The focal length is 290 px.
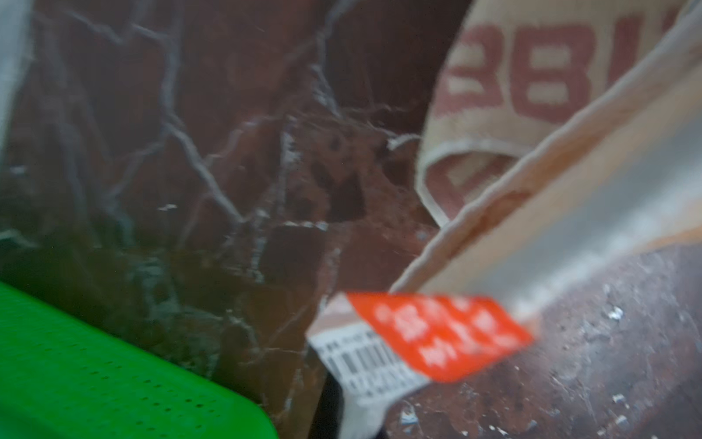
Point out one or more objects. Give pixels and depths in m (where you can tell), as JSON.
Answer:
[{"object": "green basket", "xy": [68, 387], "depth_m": 0.158}, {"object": "orange tag", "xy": [433, 337]}]

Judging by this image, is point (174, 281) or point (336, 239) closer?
point (336, 239)

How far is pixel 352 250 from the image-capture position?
177mm

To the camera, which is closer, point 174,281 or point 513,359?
point 513,359

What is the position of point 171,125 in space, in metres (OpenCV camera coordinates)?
(-0.120, -0.059, 0.197)

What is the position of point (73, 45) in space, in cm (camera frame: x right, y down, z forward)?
(-19.6, -11.5, 20.7)

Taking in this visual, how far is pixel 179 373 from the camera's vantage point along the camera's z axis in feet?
0.653

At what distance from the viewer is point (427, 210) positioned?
0.541 ft

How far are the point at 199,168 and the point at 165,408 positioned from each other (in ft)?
0.437

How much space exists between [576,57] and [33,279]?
40.1cm

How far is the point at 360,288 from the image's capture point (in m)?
0.179

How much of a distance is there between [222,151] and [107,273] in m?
0.134

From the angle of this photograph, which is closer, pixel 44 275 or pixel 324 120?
pixel 324 120

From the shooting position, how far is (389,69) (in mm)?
161

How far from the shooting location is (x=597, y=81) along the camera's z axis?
136 mm

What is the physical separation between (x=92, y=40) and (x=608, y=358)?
36.4cm

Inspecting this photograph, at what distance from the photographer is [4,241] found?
24.7cm

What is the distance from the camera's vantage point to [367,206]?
0.172 m
